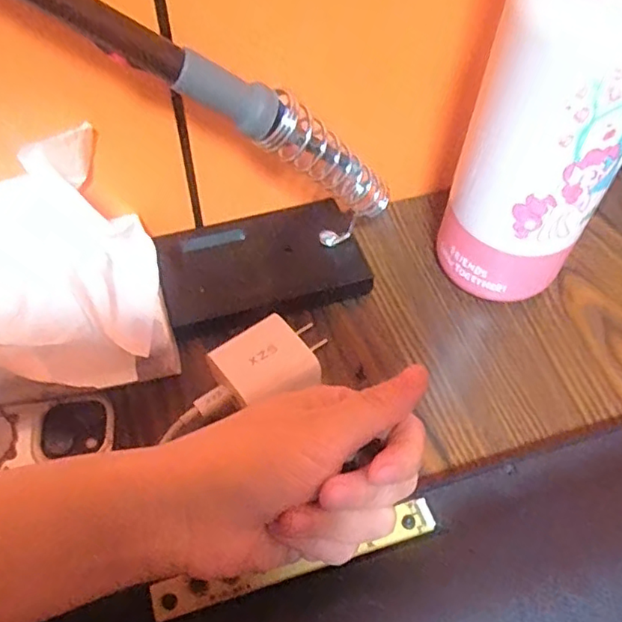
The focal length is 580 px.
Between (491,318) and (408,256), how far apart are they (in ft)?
0.202

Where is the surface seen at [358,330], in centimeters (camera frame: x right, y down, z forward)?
(2.6, 1.2, 32.0)

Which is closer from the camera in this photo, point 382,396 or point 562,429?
point 382,396

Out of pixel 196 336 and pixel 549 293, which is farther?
pixel 549 293

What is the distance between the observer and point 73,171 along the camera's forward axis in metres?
0.273

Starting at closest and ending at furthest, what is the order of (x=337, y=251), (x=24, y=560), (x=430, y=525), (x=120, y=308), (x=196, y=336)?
(x=24, y=560), (x=430, y=525), (x=120, y=308), (x=196, y=336), (x=337, y=251)

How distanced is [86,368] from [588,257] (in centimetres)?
29.4

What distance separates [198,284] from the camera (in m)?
0.321

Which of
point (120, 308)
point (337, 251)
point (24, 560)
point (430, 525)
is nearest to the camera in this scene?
point (24, 560)

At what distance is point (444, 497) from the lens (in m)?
0.250

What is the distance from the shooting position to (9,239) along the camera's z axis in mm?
251

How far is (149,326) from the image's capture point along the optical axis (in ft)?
0.900

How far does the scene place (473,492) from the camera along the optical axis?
25.1cm

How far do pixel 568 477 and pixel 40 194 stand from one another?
0.868 ft

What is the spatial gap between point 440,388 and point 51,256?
198 mm

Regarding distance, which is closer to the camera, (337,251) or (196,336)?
(196,336)

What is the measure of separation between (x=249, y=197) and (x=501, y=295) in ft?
0.499

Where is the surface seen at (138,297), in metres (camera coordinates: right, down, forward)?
(-0.081, -0.005, 0.274)

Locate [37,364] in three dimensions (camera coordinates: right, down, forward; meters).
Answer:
(-0.119, 0.024, 0.251)

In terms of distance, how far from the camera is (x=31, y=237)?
25.5 cm

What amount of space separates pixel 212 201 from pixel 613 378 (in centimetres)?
24.0

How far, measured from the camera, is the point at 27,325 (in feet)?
0.818

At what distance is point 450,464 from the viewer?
27.6 cm
